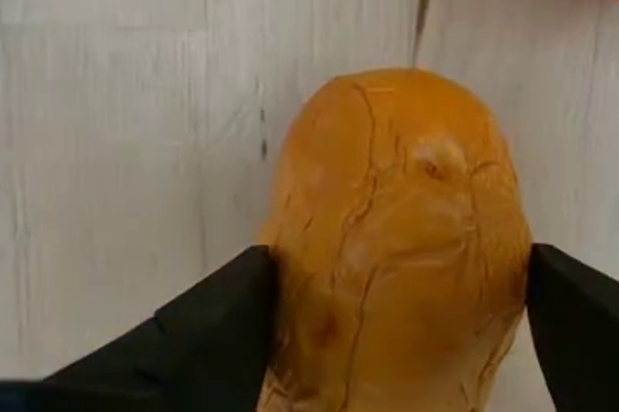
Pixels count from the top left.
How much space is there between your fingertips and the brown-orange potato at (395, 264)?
25 millimetres.
